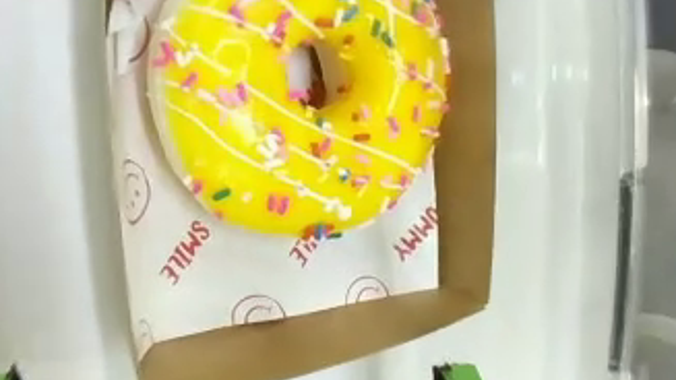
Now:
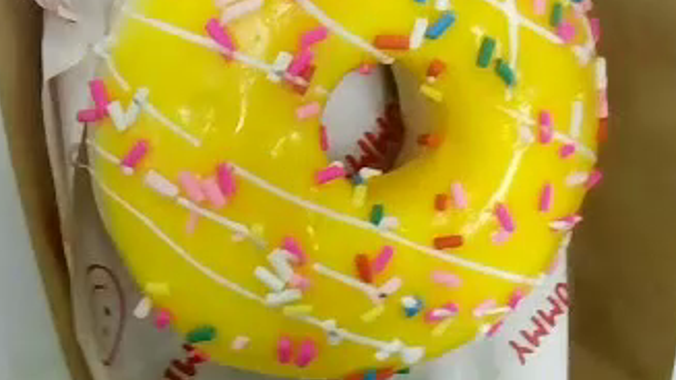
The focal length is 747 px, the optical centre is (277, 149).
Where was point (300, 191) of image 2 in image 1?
[281, 102]
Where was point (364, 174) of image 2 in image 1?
[308, 107]
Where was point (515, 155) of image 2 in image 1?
[396, 87]
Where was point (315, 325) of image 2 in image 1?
[290, 183]
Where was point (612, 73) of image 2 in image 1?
[454, 45]
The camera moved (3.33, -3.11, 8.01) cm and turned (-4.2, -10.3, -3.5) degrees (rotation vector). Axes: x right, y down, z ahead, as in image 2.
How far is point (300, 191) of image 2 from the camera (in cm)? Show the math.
Match in image 1: (281, 102)
Lens distortion: small
Corrected for the turn = (281, 102) rotated by (4.2, 10.3, 3.5) degrees = (422, 50)
Parallax in y = 50 - 191 = -141 px
Pixels from centre = 50 - 149 = -99 px
Depth = (focal length × move down - pixels from centre × move ahead) / parallax = (747 × (-3.11) - (-99) × 8.01) / (-141) = (-2323.17 - (-792.99)) / (-141) = -1530.18 / (-141) = 10.9 cm
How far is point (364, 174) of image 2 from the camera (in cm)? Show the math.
Match in image 1: (308, 107)
Lens distortion: small
Corrected for the turn = (308, 107) rotated by (4.2, 10.3, 3.5) degrees = (450, 56)
Parallax in y = 56 - 174 = -118 px
Pixels from centre = 56 - 149 = -93 px
Depth = (focal length × move down - pixels from centre × move ahead) / parallax = (747 × (-3.11) - (-93) × 8.01) / (-118) = (-2323.17 - (-744.93)) / (-118) = -1578.24 / (-118) = 13.4 cm
